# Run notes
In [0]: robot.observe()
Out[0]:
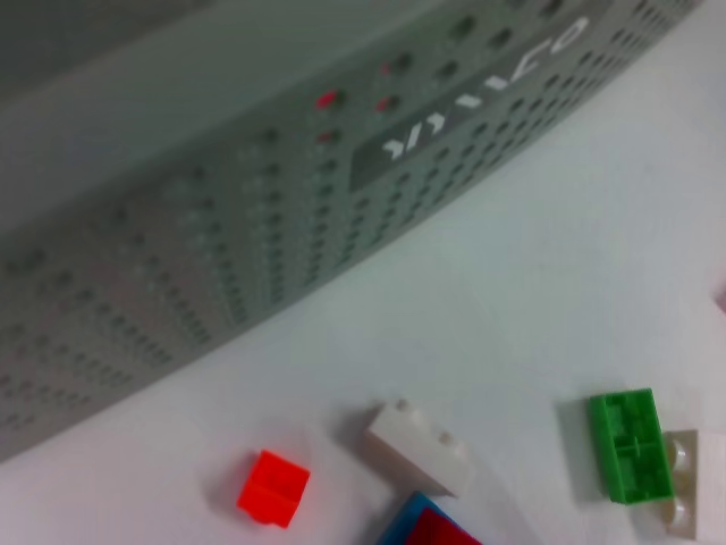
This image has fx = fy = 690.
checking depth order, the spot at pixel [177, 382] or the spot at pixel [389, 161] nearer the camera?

That would be the spot at pixel [389, 161].

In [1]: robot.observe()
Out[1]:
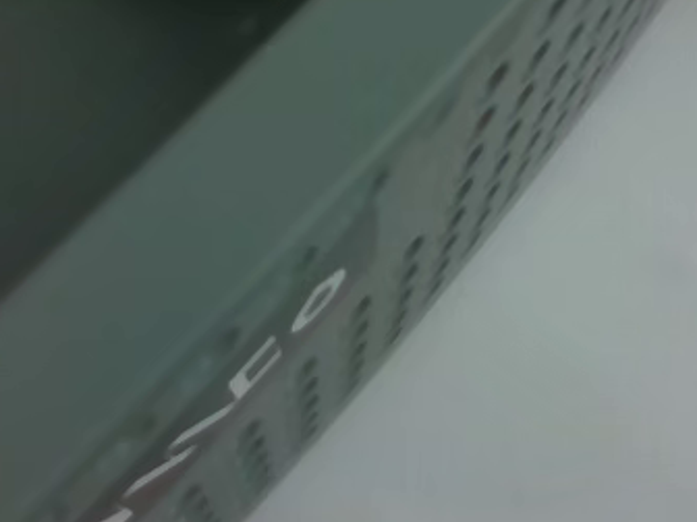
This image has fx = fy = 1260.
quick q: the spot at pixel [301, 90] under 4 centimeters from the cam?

Nope.

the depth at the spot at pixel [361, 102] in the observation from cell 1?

Maybe 7.6 centimeters.

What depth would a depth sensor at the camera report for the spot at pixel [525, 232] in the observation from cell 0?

Approximately 22.8 centimeters.

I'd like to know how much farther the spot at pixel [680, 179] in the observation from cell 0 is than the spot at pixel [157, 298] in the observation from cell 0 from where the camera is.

The gap is 12.0 centimeters.

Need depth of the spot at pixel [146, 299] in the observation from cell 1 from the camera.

Roughly 7.2 centimeters from the viewpoint.

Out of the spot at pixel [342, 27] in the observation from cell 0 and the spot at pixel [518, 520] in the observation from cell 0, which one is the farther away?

The spot at pixel [518, 520] in the observation from cell 0 is the farther one.

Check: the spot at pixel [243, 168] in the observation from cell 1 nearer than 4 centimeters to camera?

Nope.

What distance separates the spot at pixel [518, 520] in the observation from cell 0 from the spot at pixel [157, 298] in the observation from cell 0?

Just about 14.0 centimeters.

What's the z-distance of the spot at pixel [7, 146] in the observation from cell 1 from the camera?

24.1 centimeters.

